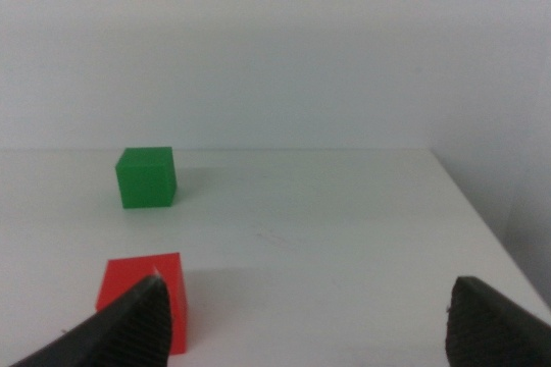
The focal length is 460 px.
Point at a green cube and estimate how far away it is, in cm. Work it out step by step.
Location: (146, 163)
Edge pixels: (144, 148), (147, 207)
Apparent size = √((147 - 144)² + (207 - 148)²) = 59 px
Real size ≈ 6.8 cm
Depth = focal length × real size / apparent size = 460 × 6.8 / 59 = 53.0 cm
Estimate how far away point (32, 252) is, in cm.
43.3
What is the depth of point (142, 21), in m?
0.58
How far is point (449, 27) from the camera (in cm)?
59.1
